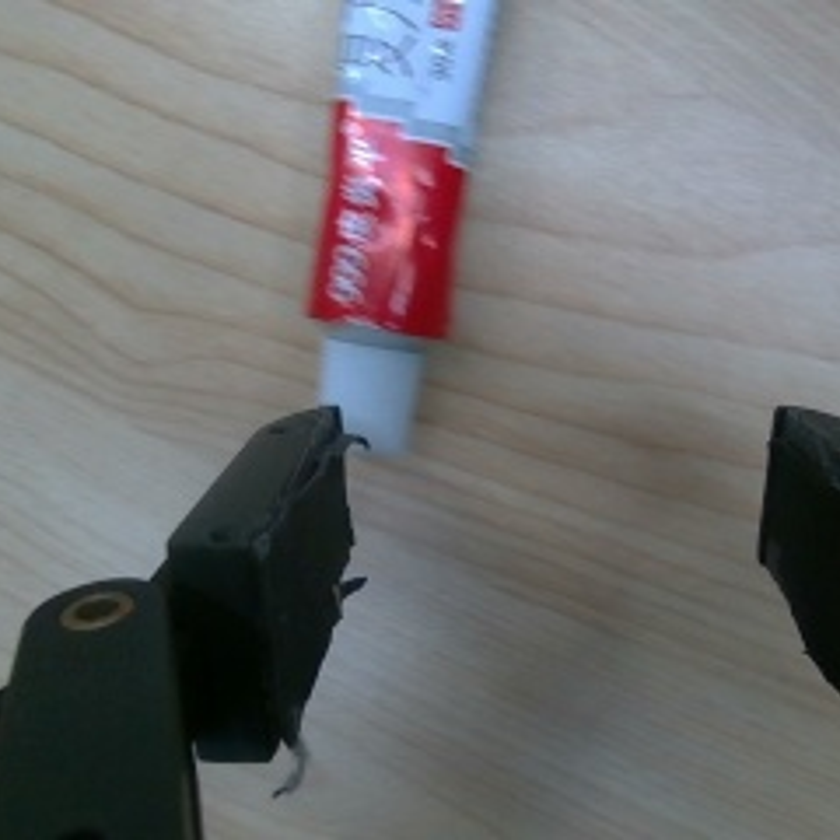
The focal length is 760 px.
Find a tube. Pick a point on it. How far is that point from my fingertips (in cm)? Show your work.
Where the fingertips would meet: at (555, 463), depth ≈ 11.2 cm
Tube: at (418, 43), depth ≈ 10.0 cm
Ahead = object depth − fingertip depth = 10.0 − 11.2 = -1.2 cm
Right of the fingertips ≈ -1.9 cm
Down from the fingertips ≈ -5.6 cm
Total distance = √(ahead² + right² + down²) = √((-1.2)² + (-1.9)² + (-5.6)²) = 6.0 cm
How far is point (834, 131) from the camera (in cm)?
11.7
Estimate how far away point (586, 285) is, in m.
0.122
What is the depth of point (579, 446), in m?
0.127
